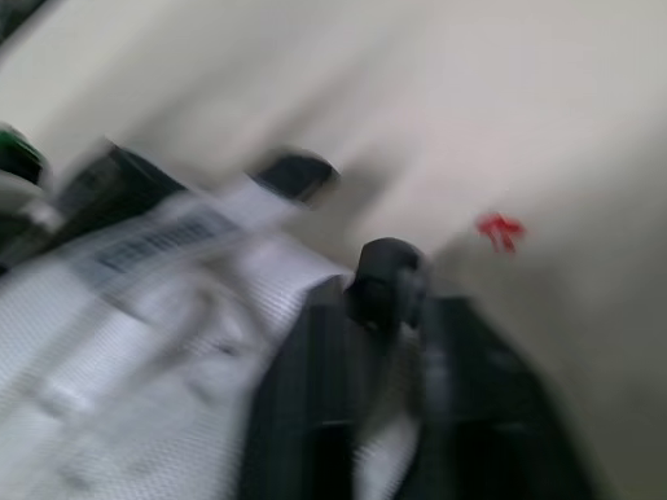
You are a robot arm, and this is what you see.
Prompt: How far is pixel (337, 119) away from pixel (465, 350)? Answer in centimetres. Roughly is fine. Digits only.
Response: 11

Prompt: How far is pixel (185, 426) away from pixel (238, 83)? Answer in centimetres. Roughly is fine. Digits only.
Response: 16

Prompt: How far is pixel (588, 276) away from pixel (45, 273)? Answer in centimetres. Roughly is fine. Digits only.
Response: 12

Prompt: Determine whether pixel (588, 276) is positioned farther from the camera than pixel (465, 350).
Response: yes

